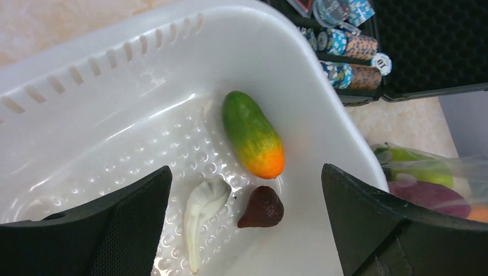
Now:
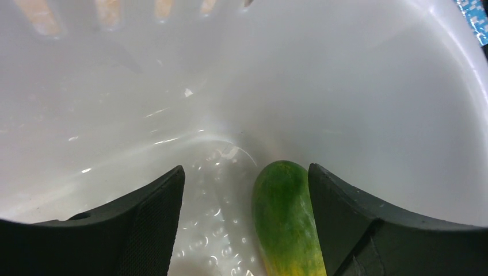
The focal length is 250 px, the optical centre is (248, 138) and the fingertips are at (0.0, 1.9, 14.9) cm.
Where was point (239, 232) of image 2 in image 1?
[224, 149]
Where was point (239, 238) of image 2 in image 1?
[225, 153]
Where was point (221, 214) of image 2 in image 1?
[211, 141]
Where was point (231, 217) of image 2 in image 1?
[218, 141]
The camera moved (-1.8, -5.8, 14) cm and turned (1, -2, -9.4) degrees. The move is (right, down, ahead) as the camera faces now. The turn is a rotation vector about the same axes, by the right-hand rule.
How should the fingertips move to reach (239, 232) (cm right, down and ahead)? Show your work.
Same point in image 1: (224, 149)
Lens distortion: small
Corrected for the turn = (224, 149) rotated by (-1, 2, 9.4) degrees = (231, 150)
Shift in y = 150 − 232 = -82 px
Pixels from centre = 150 − 138 = 12 px
Depth = (focal length × move down − pixels from centre × move ahead) / shift = (250 × (-5.8) − 12 × 14) / (-82) = (-1450 − 168) / (-82) = -1618 / (-82) = 19.7 cm
Right of the camera = (x − centre x) × depth / focal length = (239 − 248) × 19.7 / 250 = -0.7 cm
Down from the camera = (y − centre y) × depth / focal length = (232 − 138) × 19.7 / 250 = 7.4 cm
Offset = (right, down, depth) − fingertips = (-0.7, 7.4, 19.7) − (0.0, 1.9, 14.9) = (-0.7, 5.5, 4.8) cm
Between the fingers? no
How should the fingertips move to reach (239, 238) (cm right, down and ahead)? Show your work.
Same point in image 1: (225, 153)
Lens distortion: small
Corrected for the turn = (225, 153) rotated by (-1, 2, 9.4) degrees = (231, 154)
Shift in y = 154 − 238 = -84 px
Pixels from centre = 154 − 138 = 16 px
Depth = (focal length × move down − pixels from centre × move ahead) / shift = (250 × (-5.8) − 16 × 14) / (-84) = (-1450 − 224) / (-84) = -1674 / (-84) = 19.9 cm
Right of the camera = (x − centre x) × depth / focal length = (239 − 248) × 19.9 / 250 = -0.7 cm
Down from the camera = (y − centre y) × depth / focal length = (238 − 138) × 19.9 / 250 = 8.0 cm
Offset = (right, down, depth) − fingertips = (-0.7, 8.0, 19.9) − (0.0, 1.9, 14.9) = (-0.7, 6.1, 5.0) cm
Between the fingers? no
